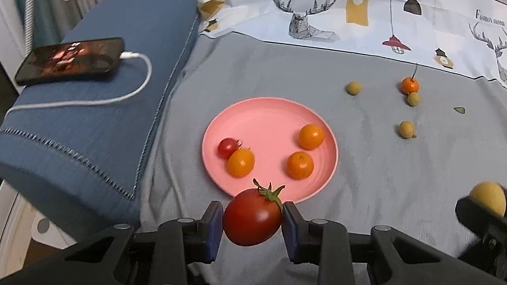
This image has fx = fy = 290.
Estimate the cherry tomato located at [241, 163]'s real width, not how big it looks in the image. Round it. Reply in plain English. 4 cm, roughly.
Please identify which of the cherry tomato located at [241, 163] and the red tomato located at [251, 217] is nearest the camera. Reply in plain English. The red tomato, it seems.
Compute the depth of the phone located at [91, 59] in camera coordinates. Round it. Reply in plain English. About 32 cm.
